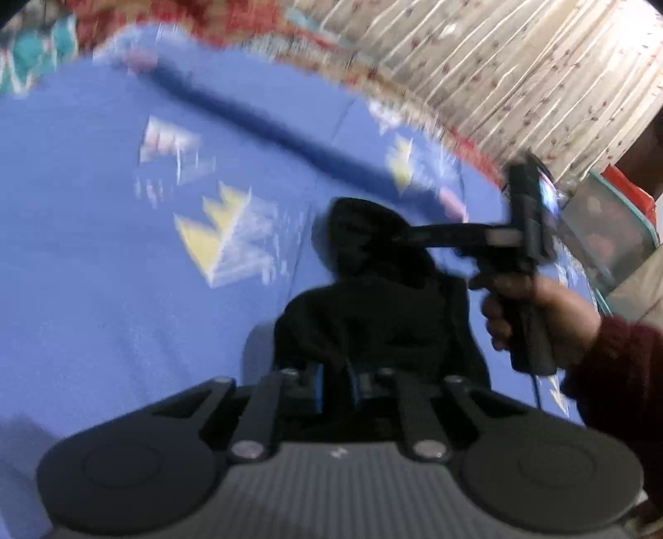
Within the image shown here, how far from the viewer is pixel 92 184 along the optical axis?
0.190m

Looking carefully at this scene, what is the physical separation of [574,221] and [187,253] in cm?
150.9

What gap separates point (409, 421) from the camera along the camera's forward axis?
0.069m

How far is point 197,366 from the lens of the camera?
170 mm

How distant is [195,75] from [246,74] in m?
0.085

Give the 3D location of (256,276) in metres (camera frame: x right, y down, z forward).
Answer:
(-0.066, -0.008, 0.244)

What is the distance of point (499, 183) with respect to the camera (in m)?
0.822

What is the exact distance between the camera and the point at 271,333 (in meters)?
0.219

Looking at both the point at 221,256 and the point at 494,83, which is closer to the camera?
the point at 221,256

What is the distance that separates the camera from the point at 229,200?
0.924 ft

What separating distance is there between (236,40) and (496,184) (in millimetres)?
777

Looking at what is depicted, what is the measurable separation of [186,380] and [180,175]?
8.06 inches

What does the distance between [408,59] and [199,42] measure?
0.867 m

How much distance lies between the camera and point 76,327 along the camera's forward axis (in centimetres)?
13.3

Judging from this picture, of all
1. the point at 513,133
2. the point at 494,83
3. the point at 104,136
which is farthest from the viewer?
the point at 513,133

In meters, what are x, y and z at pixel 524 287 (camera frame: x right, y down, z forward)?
(0.159, 0.001, 0.230)

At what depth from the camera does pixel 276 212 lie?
12.32 inches

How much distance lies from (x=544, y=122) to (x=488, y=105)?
0.963 ft

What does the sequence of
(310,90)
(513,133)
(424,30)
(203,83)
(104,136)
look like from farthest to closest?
(513,133) → (424,30) → (310,90) → (203,83) → (104,136)

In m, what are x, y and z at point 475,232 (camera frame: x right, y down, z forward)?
(0.111, -0.044, 0.233)

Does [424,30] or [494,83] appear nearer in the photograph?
[424,30]

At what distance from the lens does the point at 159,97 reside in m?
0.325

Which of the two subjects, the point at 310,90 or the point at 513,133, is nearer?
the point at 310,90
